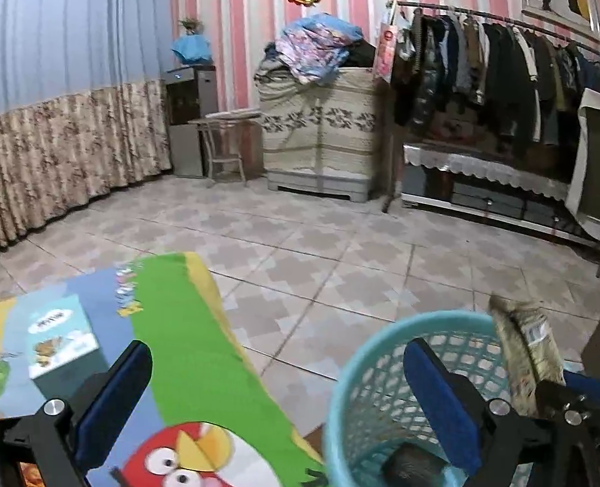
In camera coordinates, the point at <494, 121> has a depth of 1.4 m.
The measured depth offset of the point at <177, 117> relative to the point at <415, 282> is 1.3 m.
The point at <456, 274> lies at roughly 1.2 m from the camera.
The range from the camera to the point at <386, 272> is 1.3 m.
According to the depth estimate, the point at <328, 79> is 1.7 m from the camera.
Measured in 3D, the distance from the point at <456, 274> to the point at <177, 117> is 2.5 m.
